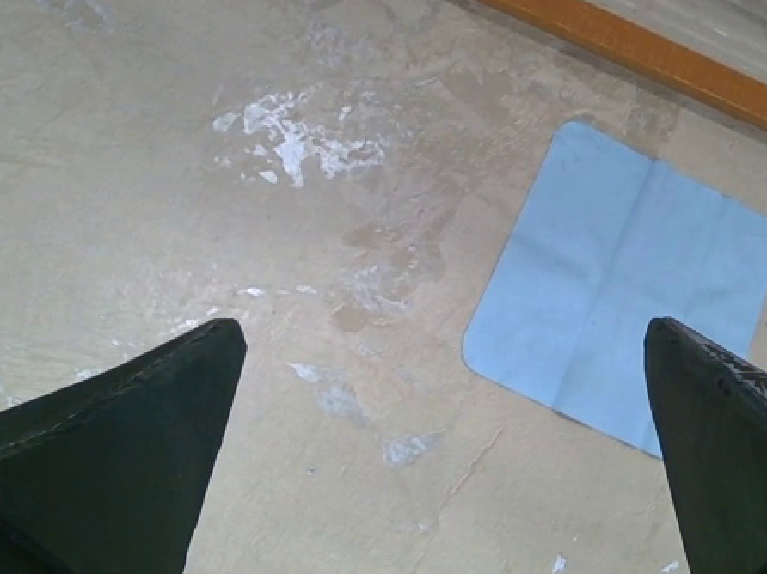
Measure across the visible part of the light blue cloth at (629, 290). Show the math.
True span ≈ 13.4 cm
Edge pixels: (571, 416), (683, 176)
Apparent span = √((683 - 571)² + (416 - 176)²) = 265 px
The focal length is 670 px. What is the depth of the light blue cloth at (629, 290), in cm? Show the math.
Distance from the camera = focal length · true span / apparent span = 670 · 13.4 / 265 = 33.9 cm
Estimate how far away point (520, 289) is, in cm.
31.8
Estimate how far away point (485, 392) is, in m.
0.307
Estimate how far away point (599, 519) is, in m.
0.306
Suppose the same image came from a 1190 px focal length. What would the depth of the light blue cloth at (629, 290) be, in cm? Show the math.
Distance from the camera = focal length · true span / apparent span = 1190 · 13.4 / 265 = 60.2 cm
